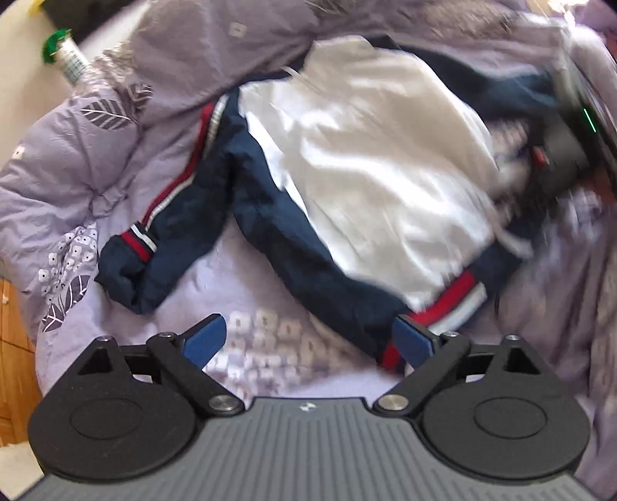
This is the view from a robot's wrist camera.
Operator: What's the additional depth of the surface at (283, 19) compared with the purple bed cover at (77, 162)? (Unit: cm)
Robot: 7.4 cm.
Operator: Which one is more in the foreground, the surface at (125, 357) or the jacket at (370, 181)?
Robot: The surface at (125, 357).
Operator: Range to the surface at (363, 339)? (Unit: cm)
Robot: 24.5 cm.
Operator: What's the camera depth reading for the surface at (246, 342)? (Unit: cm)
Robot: 26.7 cm.
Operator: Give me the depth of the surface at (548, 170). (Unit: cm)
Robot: 19.7 cm.
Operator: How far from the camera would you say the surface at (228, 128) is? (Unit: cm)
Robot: 41.6 cm.
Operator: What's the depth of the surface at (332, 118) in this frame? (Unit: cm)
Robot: 41.5 cm.
